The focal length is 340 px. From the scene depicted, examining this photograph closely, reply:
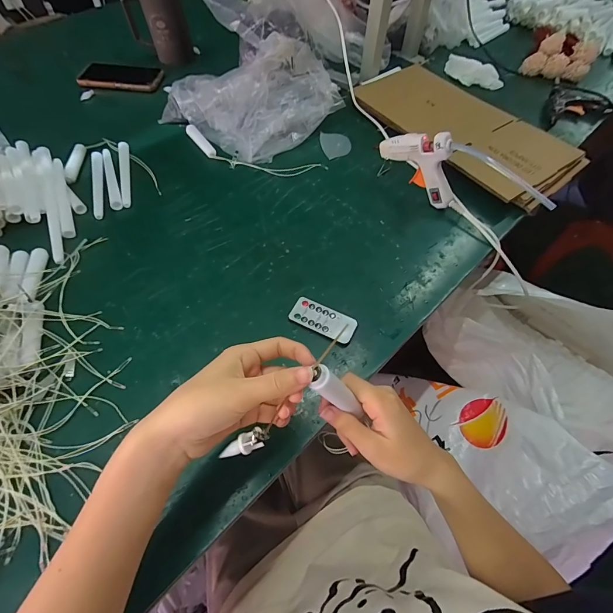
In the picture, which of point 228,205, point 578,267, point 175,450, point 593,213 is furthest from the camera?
point 578,267

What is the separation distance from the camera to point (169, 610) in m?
0.817

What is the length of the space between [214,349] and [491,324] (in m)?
0.592

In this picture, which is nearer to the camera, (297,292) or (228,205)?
(297,292)

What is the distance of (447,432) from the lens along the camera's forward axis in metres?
0.635

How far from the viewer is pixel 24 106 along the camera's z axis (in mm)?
698

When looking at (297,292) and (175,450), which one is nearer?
(175,450)

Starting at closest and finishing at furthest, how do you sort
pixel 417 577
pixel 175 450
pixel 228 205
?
1. pixel 175 450
2. pixel 417 577
3. pixel 228 205

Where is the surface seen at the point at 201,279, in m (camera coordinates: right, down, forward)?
(-0.149, -0.039, 0.479)

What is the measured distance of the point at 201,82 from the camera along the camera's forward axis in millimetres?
667

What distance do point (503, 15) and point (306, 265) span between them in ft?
3.548

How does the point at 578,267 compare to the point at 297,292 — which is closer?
the point at 297,292

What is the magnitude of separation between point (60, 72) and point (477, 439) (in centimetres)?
117.5

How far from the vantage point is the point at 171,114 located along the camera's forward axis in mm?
669

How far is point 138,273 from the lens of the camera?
48.2cm

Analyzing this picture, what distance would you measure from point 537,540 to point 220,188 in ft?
2.303

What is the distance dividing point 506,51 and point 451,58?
0.243m

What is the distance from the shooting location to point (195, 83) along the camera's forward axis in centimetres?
66.8

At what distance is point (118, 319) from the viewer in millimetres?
440

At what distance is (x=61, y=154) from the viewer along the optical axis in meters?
0.578

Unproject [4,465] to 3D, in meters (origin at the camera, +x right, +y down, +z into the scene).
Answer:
(-0.306, 0.162, 0.343)

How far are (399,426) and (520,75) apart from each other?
3.095ft

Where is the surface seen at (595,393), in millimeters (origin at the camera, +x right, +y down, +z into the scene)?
(580, 176, 680)
